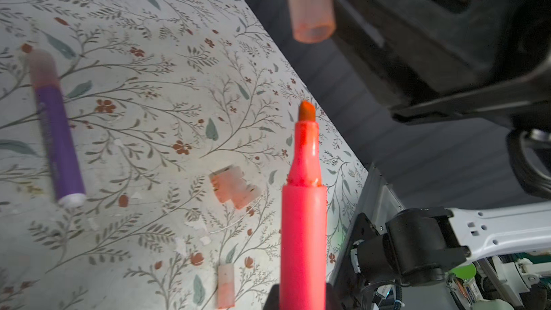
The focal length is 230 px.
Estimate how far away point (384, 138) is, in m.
0.59
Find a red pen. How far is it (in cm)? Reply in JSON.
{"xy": [303, 190], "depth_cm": 7.0}
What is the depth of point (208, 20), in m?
0.40
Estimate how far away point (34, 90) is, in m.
0.19
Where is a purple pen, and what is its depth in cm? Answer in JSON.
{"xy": [57, 138], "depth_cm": 17.5}
